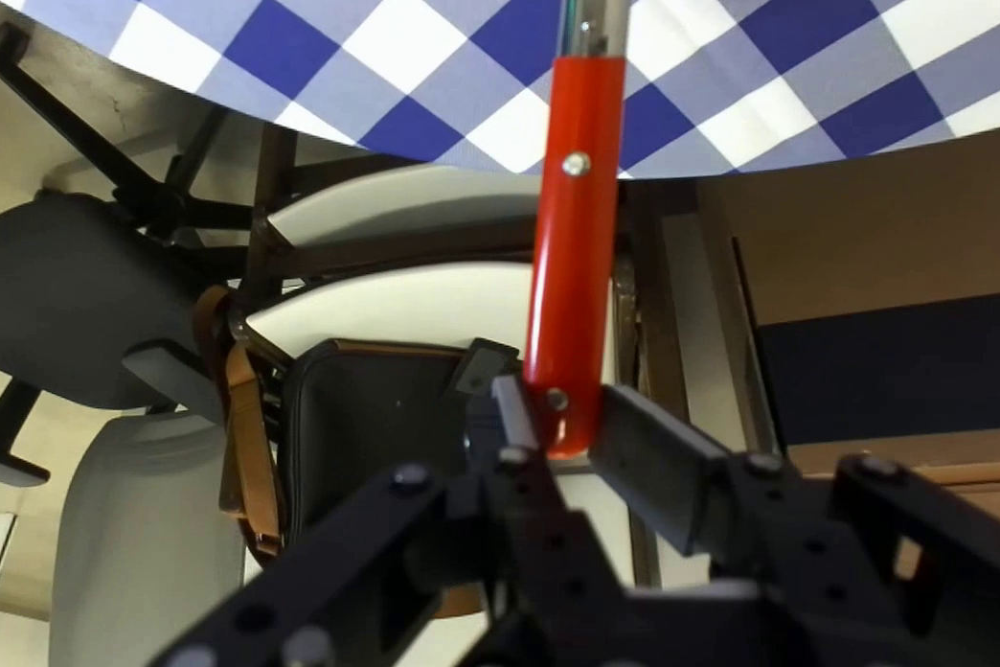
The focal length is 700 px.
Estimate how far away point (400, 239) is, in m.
0.941
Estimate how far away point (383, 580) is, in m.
0.105
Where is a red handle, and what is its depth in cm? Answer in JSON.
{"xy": [573, 260], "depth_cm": 15.5}
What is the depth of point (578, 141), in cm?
15.3
